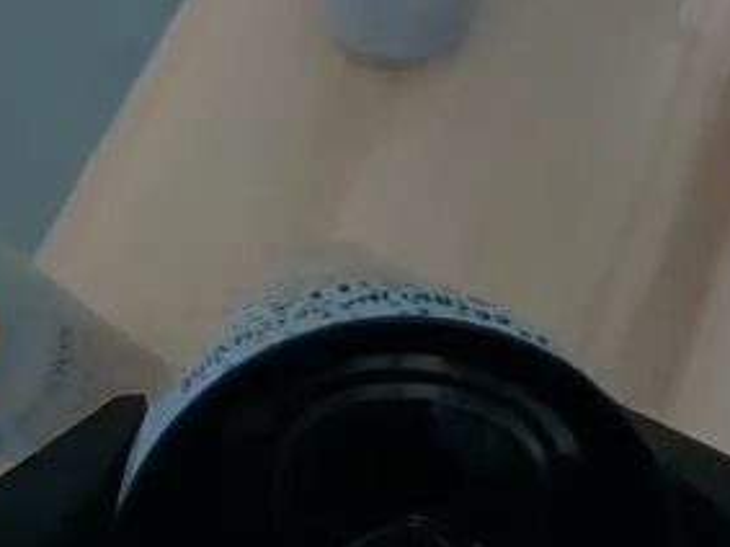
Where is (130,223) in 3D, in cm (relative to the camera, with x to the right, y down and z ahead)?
(-9.5, -2.0, 33.1)

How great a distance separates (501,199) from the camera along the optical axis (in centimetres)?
32.1

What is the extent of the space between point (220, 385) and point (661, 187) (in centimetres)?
43.9

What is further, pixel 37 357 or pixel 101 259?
pixel 101 259

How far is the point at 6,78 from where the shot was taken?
1.540m

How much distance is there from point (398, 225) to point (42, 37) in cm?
145.6

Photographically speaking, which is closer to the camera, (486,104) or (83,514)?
(83,514)

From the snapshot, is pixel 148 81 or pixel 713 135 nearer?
pixel 148 81

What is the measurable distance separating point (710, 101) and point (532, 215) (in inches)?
9.03

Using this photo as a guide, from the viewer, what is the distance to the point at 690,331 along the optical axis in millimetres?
447

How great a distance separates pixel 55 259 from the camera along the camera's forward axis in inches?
12.86

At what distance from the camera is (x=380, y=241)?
12.59 inches

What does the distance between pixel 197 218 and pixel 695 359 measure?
270mm

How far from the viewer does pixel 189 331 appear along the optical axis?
0.314 metres

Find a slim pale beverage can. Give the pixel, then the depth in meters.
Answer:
(398, 525), 0.079 meters

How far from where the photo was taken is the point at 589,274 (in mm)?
462

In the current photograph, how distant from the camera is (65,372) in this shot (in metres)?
0.213

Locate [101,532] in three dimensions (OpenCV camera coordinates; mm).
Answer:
(-26, 25, 78)
